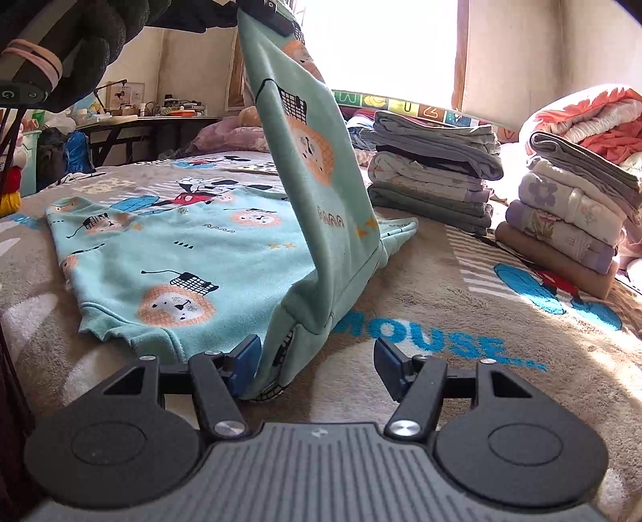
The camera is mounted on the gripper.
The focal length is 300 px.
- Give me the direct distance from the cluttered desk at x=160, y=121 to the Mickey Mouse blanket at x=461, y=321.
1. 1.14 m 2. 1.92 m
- 2. 1.92 m
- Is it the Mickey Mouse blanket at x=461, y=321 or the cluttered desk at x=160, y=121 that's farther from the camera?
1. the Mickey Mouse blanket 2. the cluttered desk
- 2. the cluttered desk
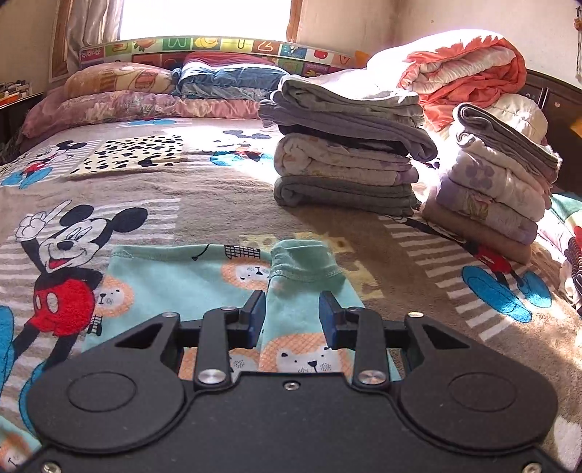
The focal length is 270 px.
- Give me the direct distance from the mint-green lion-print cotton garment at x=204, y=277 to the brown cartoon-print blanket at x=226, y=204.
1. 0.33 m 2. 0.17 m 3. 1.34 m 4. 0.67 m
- 2. 0.17 m
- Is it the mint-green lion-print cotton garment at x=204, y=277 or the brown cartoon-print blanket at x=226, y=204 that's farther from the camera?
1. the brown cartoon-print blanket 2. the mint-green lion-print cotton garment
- 1. the brown cartoon-print blanket
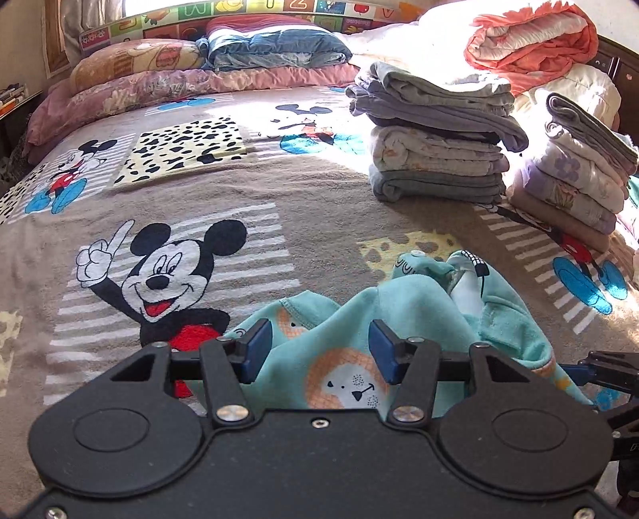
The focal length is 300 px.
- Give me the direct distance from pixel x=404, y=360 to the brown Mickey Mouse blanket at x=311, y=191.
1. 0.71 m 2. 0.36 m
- 2. 0.36 m
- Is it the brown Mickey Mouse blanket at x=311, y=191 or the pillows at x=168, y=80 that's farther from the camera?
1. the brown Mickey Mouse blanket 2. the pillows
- 2. the pillows
